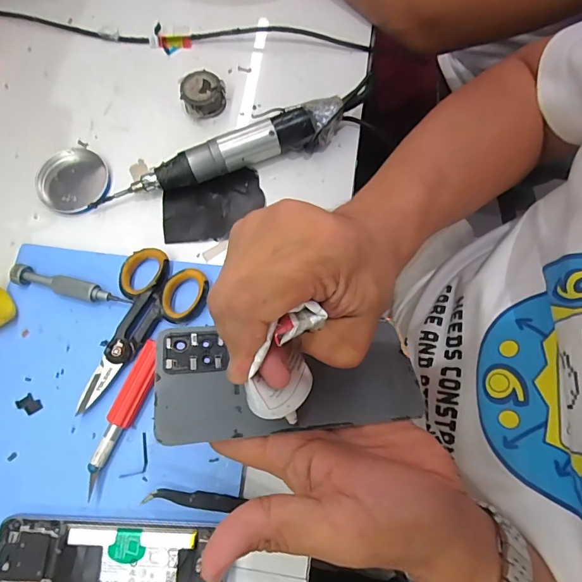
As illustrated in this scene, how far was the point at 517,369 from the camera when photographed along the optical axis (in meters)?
0.279

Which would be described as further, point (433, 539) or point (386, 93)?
point (386, 93)

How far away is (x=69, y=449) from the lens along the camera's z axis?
0.322 meters

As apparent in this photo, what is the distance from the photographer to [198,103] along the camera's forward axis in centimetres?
39.3

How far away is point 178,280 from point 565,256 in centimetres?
27.4

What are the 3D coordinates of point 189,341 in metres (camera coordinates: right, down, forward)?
(-0.063, 0.031, 0.257)

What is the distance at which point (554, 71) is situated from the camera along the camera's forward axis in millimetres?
293

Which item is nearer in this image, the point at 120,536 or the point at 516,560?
the point at 516,560

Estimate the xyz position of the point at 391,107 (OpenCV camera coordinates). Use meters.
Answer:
(0.170, -0.311, 0.701)

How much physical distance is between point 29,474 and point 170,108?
1.156 feet

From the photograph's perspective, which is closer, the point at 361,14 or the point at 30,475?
the point at 30,475

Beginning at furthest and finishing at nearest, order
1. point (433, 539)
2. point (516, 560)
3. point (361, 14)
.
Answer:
point (361, 14) → point (516, 560) → point (433, 539)

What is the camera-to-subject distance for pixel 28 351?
342 mm

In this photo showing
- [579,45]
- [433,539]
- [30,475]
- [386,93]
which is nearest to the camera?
[433,539]

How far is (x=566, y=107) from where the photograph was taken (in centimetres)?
29.3

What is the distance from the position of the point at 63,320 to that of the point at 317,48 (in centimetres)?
36.6

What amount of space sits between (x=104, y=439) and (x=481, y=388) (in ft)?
0.910

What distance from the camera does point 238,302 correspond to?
0.170m

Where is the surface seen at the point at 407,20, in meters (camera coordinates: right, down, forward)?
(0.115, -0.267, 0.409)

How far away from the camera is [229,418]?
232 millimetres

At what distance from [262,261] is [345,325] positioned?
0.051m

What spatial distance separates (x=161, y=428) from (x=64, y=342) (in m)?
0.174

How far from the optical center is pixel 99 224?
38.2 centimetres
